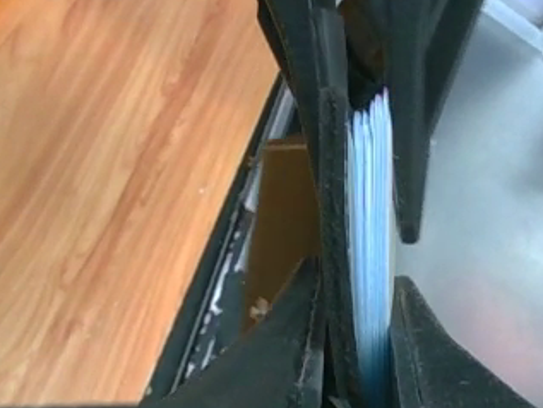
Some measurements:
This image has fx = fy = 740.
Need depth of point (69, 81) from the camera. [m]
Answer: About 0.55 m from the camera.
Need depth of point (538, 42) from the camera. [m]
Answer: About 0.88 m from the camera.
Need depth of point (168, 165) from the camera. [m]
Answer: About 0.56 m from the camera.
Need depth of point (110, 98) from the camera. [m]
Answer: About 0.56 m from the camera.
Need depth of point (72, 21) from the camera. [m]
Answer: About 0.58 m from the camera.
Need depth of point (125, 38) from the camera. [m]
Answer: About 0.59 m from the camera.
